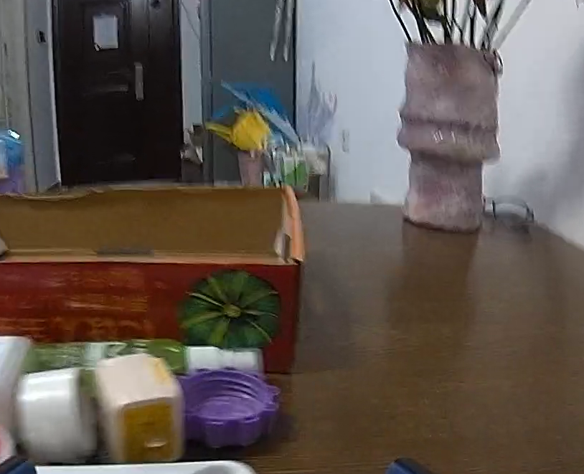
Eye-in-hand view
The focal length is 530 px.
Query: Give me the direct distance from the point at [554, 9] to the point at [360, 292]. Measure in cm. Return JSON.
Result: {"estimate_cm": 58}
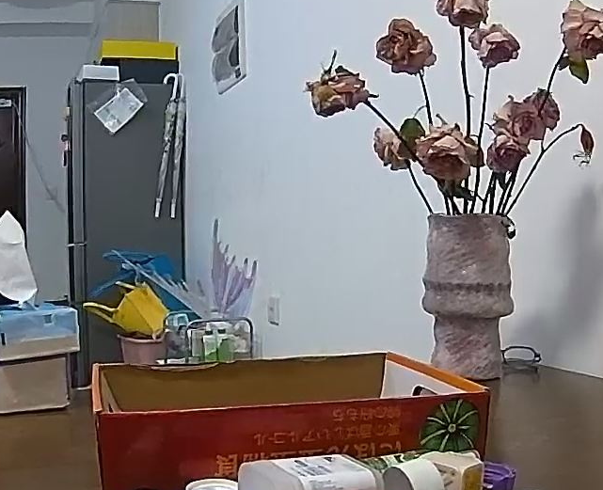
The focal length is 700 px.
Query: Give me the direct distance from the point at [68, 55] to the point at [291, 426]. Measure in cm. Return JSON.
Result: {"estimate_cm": 490}
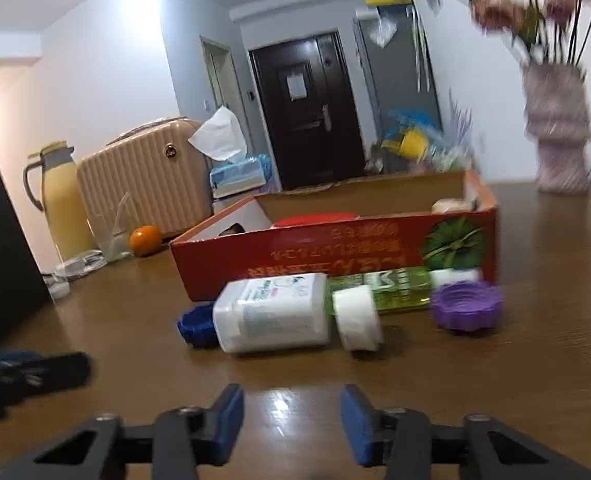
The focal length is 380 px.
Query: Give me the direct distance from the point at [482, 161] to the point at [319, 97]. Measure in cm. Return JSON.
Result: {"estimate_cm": 320}
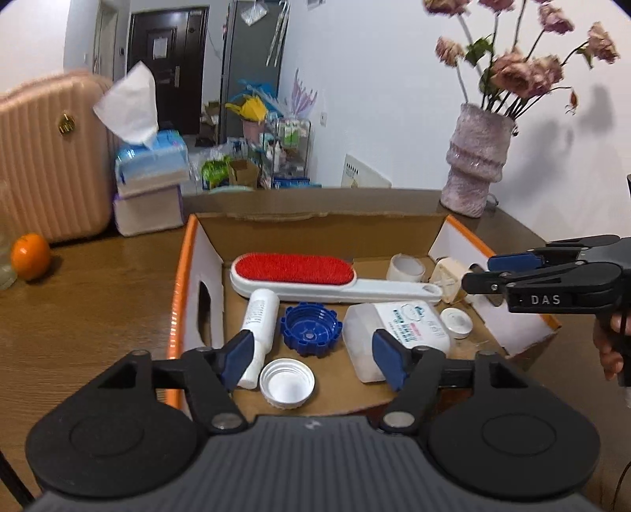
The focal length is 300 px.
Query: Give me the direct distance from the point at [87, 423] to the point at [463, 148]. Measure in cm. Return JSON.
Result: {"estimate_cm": 64}
